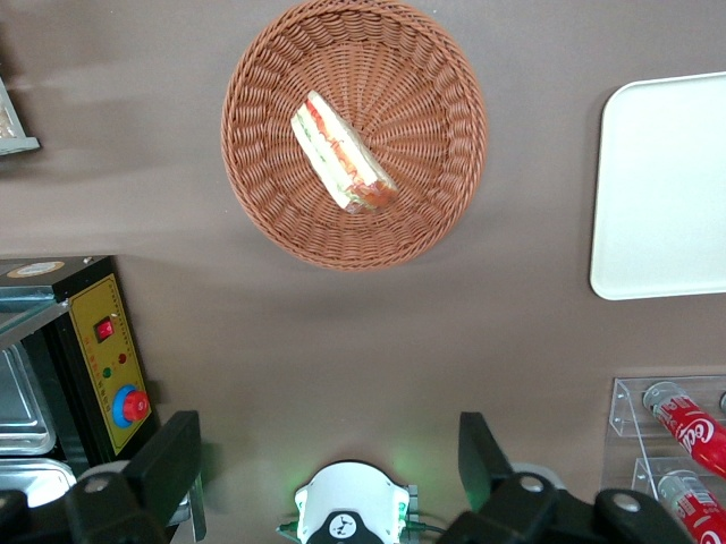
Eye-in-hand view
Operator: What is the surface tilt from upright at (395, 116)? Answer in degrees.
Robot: 86°
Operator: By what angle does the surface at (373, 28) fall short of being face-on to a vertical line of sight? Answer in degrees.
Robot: 64°
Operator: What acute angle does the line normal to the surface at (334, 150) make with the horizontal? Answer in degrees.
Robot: 48°
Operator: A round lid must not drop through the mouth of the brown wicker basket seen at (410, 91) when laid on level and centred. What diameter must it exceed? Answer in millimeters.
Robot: 276 millimeters
